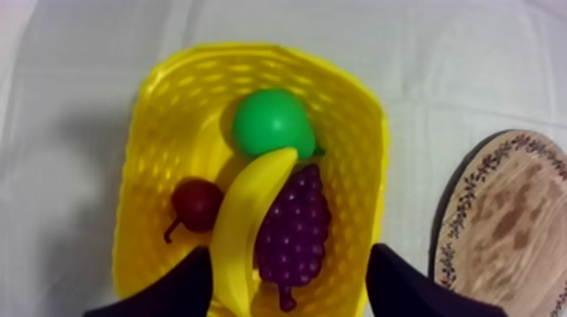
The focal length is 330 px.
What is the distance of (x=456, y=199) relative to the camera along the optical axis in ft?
1.060

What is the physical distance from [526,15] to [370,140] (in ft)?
1.281

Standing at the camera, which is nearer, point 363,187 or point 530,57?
point 363,187

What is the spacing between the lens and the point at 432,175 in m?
0.341

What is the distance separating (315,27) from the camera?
35.2 cm

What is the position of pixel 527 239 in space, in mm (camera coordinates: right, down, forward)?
(311, 99, 320)

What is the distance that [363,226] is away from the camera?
0.811ft

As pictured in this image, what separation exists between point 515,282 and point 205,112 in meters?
0.421

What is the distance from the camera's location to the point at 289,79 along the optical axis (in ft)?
0.911

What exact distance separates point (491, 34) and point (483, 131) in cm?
14.9

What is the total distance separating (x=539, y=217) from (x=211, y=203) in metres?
0.402

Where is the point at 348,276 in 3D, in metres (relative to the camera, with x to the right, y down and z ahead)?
(0.053, 0.092, 0.248)

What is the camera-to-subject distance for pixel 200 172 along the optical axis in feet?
1.064

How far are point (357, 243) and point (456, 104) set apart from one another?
0.741 ft

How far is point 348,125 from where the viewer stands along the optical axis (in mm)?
275

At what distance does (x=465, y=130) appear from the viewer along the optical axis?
0.346m

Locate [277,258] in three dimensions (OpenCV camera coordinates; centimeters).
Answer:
(-0.5, 8.4, 27.6)

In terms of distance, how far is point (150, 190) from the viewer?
265 mm

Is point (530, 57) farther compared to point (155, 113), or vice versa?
point (530, 57)

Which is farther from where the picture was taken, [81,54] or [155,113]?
[81,54]

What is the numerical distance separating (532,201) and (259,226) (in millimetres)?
345
